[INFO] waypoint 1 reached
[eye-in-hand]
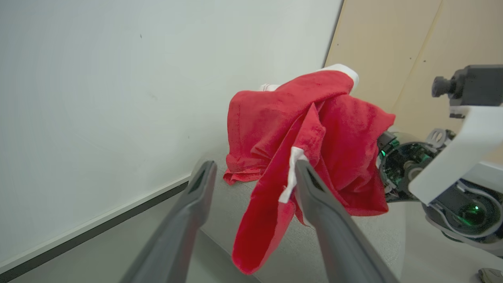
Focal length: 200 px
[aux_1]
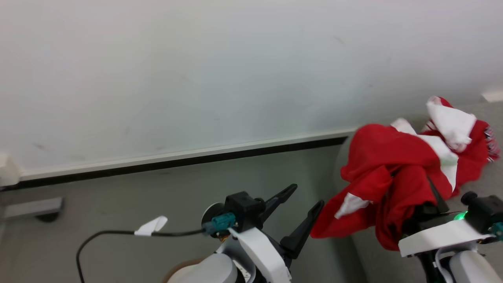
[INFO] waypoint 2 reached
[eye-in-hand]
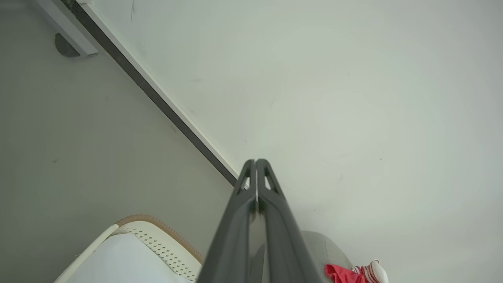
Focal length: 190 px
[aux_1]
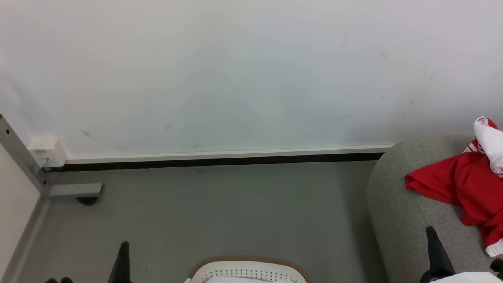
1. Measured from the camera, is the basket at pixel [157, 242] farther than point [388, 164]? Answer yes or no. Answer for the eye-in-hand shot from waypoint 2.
no
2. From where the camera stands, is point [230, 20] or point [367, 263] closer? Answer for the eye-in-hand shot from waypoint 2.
point [230, 20]
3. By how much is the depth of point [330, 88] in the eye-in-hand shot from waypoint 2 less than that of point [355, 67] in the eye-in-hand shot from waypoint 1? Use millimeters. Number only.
796
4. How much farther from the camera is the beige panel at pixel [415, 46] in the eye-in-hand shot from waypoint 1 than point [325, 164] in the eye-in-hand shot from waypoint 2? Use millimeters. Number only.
298
